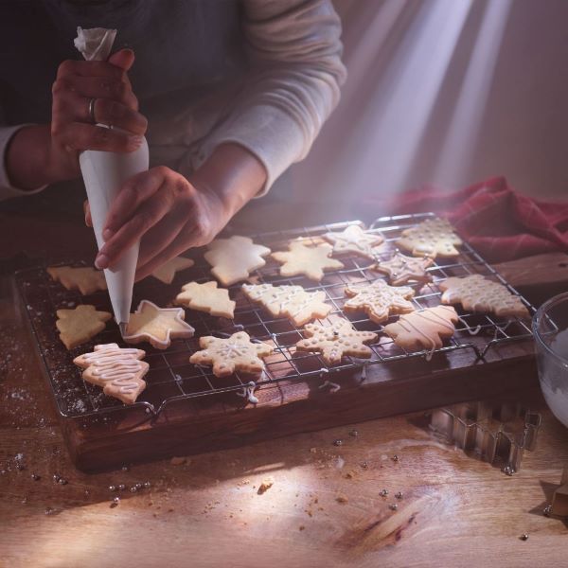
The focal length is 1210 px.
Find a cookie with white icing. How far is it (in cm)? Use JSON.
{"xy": [289, 301], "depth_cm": 112.5}
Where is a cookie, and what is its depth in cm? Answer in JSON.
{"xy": [483, 296], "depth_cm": 112.6}
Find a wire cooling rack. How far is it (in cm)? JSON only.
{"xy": [255, 323], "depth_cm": 111.8}
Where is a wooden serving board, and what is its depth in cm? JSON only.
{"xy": [287, 371], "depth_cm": 104.9}
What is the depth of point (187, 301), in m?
1.125
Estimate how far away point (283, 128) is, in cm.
124.2
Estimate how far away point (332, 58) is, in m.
1.295
